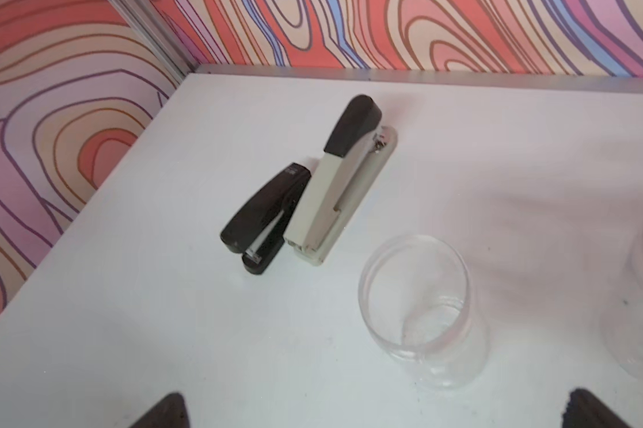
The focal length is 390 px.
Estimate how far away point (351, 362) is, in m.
0.30
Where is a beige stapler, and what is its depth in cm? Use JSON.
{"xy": [361, 144], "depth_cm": 36.3}
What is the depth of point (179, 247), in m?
0.43
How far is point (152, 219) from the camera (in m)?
0.47
